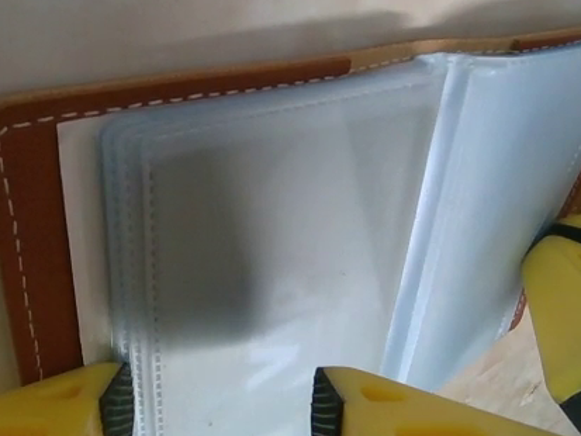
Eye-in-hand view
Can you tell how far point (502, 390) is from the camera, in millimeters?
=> 238 millimeters
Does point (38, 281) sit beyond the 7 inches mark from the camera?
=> Nope
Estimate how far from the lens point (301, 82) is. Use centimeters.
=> 8.8 centimeters
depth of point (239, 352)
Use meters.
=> 0.103 meters
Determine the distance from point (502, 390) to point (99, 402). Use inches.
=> 8.0 inches
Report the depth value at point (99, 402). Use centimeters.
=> 7.4 centimeters
